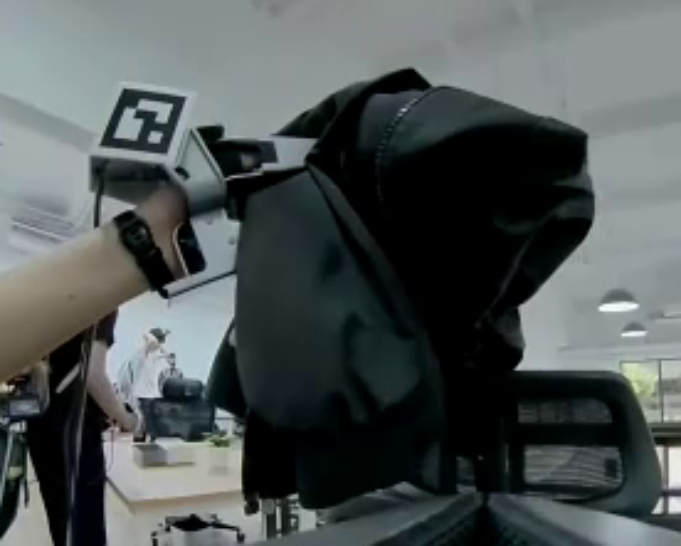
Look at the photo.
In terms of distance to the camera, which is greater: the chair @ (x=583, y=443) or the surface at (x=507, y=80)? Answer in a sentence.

Depth comparison of the chair @ (x=583, y=443) and the surface at (x=507, y=80): the farther is the surface at (x=507, y=80).

